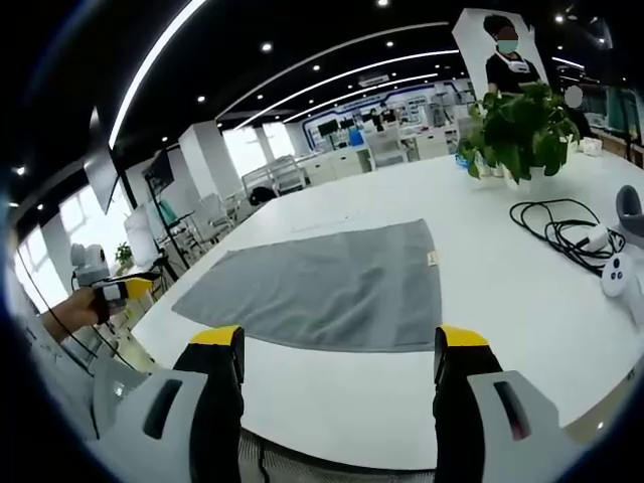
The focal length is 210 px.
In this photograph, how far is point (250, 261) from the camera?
61.8 centimetres

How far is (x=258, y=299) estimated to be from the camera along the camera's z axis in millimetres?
425

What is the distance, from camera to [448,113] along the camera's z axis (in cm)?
279.8

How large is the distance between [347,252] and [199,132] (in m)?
4.943

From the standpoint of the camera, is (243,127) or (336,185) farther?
(243,127)

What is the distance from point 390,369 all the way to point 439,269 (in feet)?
0.627

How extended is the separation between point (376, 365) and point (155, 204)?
7.228ft

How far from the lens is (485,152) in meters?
0.419

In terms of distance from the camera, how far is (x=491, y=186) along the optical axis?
508 mm

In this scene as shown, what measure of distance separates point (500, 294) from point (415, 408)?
195 mm

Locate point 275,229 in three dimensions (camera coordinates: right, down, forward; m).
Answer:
(-0.222, -0.020, 0.800)

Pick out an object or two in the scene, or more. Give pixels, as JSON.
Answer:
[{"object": "black cable", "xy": [556, 226]}, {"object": "plant", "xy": [521, 126]}, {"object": "white controller", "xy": [617, 274]}]

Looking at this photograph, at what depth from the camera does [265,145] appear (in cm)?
593.6

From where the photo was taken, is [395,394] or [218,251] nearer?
[395,394]

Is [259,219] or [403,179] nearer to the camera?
[403,179]

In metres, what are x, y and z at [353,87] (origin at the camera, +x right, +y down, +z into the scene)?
(0.636, -4.553, 5.396)

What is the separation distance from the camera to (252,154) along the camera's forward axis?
5805 mm

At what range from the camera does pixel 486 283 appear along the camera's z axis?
0.255 m
